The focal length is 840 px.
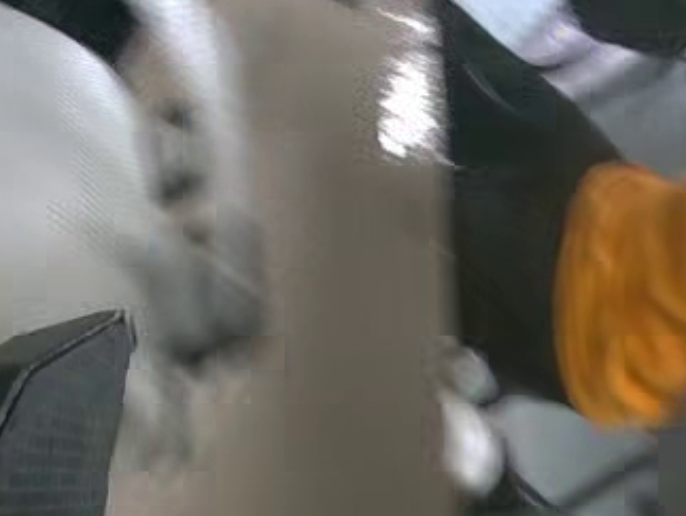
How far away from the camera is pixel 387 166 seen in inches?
12.85

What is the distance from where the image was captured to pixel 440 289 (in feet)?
0.991

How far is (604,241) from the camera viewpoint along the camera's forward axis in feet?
3.025

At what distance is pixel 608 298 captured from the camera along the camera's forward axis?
905mm

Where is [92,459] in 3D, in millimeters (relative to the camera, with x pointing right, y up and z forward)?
(-27, -22, 89)

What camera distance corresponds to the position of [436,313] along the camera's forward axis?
0.955 ft

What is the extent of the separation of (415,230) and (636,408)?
70.0 cm

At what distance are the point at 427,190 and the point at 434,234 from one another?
2.5 cm

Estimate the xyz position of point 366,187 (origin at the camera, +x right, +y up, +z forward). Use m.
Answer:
(0.009, 0.026, 0.309)

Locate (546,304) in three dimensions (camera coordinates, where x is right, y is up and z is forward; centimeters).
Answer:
(22.5, -5.1, 91.6)

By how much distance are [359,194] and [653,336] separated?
686 mm

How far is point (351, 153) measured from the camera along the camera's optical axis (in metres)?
0.316

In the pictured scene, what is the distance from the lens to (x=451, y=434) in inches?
10.14

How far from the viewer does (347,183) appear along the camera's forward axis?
30.2 cm

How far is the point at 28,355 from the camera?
0.078 metres
